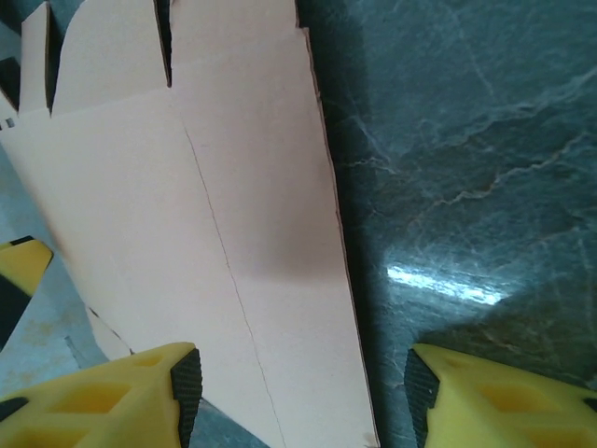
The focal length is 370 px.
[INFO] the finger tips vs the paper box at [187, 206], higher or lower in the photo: lower
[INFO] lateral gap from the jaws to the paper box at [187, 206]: 4.1 cm left
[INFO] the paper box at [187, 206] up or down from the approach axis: up
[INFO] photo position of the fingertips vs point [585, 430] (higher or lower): higher
